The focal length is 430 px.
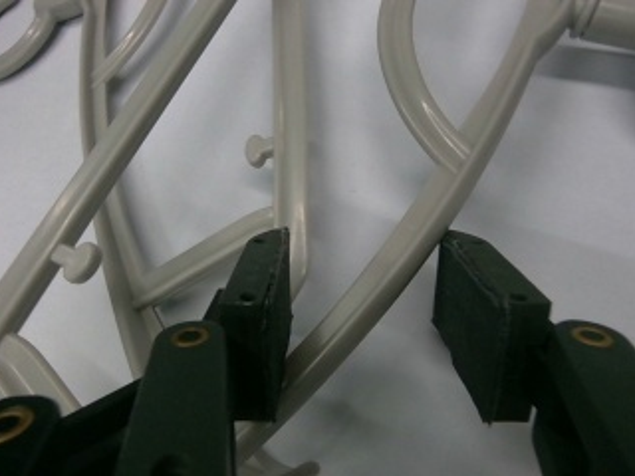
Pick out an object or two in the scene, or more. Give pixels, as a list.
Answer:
- hanger (425,238)

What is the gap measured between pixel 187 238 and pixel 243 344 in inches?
3.29

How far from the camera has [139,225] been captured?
154 millimetres

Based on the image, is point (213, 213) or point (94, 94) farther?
point (94, 94)

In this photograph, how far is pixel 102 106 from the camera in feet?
0.577

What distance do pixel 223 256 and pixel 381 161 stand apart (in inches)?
2.25

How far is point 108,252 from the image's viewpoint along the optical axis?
13.3cm

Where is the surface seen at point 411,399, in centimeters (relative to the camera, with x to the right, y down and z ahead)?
(2.4, 4.1, 10.8)

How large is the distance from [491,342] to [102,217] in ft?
0.426

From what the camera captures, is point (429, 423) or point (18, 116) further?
point (18, 116)

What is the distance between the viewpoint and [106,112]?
0.574 feet

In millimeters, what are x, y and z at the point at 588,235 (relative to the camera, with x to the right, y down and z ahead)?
(71, -1, 110)

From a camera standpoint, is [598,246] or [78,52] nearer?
[598,246]

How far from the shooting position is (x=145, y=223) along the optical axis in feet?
0.503

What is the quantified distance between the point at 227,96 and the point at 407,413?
12.7 centimetres

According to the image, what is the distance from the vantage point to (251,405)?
0.232 feet

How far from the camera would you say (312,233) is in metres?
0.133

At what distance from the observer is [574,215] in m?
0.113
